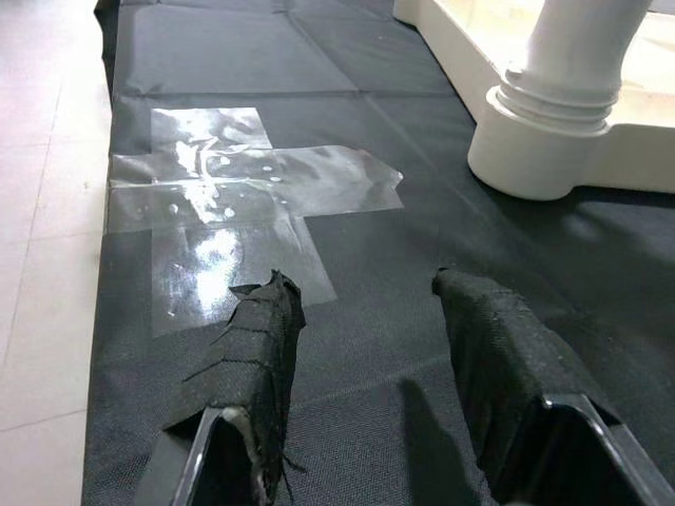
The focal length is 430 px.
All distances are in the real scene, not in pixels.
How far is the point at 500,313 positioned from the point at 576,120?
0.14m

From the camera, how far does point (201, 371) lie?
6.8 cm

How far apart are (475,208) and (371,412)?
0.358 feet

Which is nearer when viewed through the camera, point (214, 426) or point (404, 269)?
point (214, 426)

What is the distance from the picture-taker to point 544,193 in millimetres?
194

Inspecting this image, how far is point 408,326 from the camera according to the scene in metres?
0.13

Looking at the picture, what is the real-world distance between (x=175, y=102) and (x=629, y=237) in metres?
0.23

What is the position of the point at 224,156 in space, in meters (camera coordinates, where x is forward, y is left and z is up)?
(0.192, 0.052, 0.044)

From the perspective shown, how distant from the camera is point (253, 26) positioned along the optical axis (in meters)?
0.35

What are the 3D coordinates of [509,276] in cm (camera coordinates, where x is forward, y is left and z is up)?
(15.4, -6.1, -0.8)

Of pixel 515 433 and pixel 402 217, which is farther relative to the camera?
pixel 402 217

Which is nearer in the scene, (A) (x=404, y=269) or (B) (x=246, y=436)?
(B) (x=246, y=436)

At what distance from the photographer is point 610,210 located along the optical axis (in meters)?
0.20

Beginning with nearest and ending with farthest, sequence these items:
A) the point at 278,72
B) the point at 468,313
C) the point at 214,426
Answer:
1. the point at 214,426
2. the point at 468,313
3. the point at 278,72

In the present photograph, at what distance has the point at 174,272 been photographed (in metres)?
0.14

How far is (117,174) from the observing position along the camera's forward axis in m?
0.17

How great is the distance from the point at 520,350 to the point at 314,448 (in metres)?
0.06

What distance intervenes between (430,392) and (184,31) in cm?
32.4

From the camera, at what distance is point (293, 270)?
0.14 metres

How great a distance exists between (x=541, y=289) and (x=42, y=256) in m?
1.25

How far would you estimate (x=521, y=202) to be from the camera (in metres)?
0.19

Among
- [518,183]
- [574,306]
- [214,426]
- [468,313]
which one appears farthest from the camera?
[518,183]

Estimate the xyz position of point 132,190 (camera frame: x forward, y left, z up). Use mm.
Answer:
(167, 81, 25)
